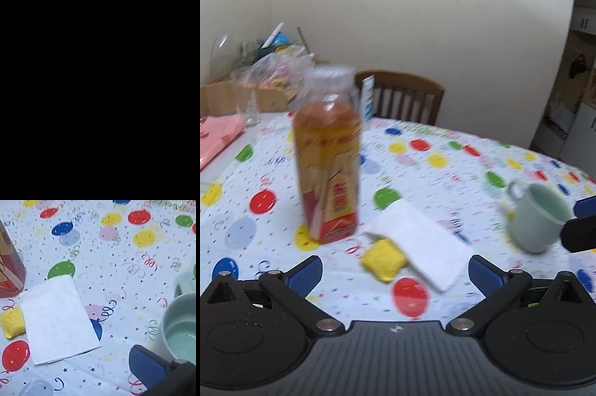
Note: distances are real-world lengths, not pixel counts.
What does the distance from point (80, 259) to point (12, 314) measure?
0.150 metres

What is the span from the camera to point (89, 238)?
0.429m

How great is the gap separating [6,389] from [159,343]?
19.4 centimetres

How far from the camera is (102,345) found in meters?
0.305

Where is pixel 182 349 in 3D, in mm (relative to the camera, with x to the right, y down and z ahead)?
(109, 64, 285)

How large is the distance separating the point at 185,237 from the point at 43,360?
31.8cm

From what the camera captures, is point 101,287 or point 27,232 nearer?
point 101,287

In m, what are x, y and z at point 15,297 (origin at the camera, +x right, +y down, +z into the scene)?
(-0.129, 0.000, 0.364)

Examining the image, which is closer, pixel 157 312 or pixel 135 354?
pixel 135 354

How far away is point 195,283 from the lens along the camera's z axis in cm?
34.9

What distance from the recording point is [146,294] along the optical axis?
346mm

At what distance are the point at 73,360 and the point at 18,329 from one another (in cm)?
8.6

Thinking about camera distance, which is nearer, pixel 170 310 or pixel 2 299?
pixel 170 310

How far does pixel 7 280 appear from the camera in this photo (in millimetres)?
334

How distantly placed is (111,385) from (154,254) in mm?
225

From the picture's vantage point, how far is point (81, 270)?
0.386 m

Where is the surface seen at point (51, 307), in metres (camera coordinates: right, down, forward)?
(-0.063, 0.013, 0.324)

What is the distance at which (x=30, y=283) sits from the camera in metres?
0.379

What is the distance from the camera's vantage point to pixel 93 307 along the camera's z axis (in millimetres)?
341

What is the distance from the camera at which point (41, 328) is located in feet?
1.010

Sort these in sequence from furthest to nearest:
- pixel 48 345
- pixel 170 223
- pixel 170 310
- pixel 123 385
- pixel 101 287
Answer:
1. pixel 170 223
2. pixel 101 287
3. pixel 48 345
4. pixel 123 385
5. pixel 170 310

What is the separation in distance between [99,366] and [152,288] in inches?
5.57

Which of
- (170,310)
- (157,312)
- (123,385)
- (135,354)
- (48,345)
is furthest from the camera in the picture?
(157,312)
